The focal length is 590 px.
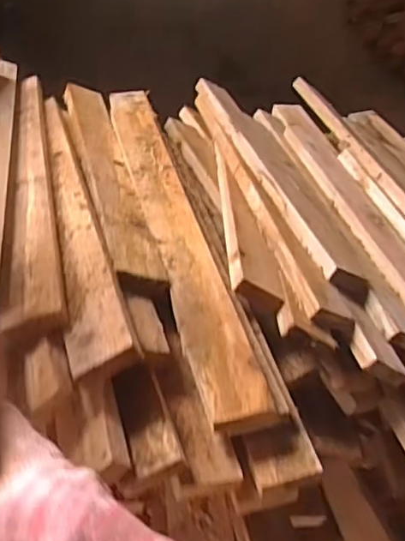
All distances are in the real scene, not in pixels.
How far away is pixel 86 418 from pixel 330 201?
1.637 ft

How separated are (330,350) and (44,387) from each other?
27.3 cm

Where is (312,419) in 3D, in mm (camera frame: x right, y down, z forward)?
(113, 154, 607)

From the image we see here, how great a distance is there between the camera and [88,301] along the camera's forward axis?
488mm

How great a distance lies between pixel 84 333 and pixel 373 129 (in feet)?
2.84

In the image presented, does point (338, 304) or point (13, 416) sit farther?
point (338, 304)

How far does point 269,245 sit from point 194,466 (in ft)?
0.93

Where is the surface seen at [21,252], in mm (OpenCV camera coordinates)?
(-163, -16, 531)

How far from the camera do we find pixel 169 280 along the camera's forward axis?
0.56 metres

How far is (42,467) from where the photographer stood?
300 millimetres

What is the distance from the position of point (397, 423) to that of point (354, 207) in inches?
12.60

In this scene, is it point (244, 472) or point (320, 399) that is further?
point (320, 399)

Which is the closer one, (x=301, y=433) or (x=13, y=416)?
(x=13, y=416)

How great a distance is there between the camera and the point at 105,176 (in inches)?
26.73

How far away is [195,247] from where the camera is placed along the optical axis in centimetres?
59.7

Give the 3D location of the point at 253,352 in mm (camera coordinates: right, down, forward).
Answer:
(44, 71, 504)

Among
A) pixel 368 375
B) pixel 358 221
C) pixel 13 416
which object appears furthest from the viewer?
pixel 358 221

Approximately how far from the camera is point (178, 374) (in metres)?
0.52

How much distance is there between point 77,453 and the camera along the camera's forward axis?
17.27 inches

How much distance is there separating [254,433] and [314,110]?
0.68 m

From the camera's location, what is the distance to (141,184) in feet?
2.23

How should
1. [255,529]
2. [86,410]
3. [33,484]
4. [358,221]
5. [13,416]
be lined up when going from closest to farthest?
1. [33,484]
2. [13,416]
3. [86,410]
4. [255,529]
5. [358,221]

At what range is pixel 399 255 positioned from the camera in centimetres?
73.2
